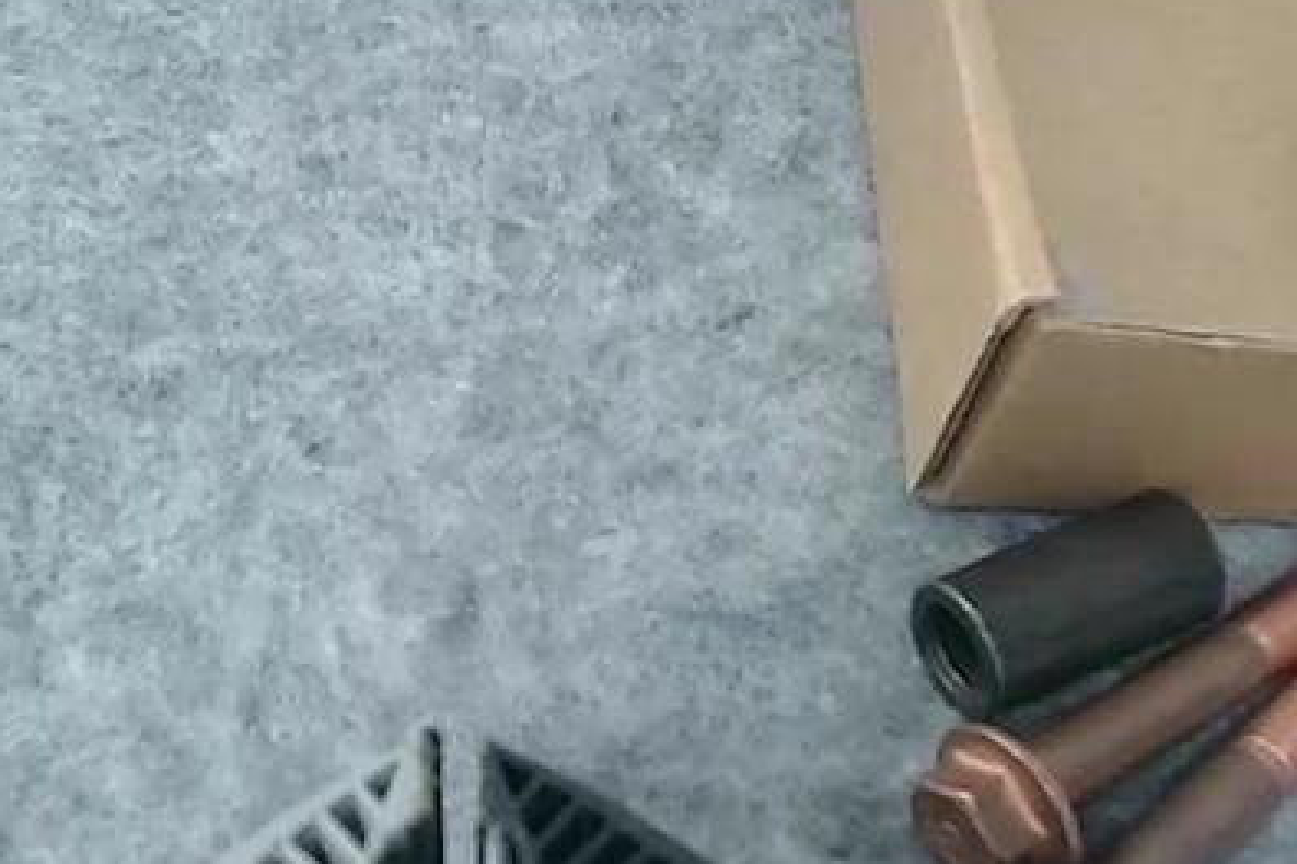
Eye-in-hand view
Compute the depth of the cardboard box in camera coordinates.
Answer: Roughly 17.9 centimeters.
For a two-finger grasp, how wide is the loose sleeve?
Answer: Roughly 1.8 centimeters.
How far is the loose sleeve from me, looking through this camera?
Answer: Roughly 17.3 centimeters.
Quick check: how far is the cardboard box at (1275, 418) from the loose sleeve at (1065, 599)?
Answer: Roughly 3.5 centimeters.
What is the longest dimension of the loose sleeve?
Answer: Roughly 3.8 centimeters.
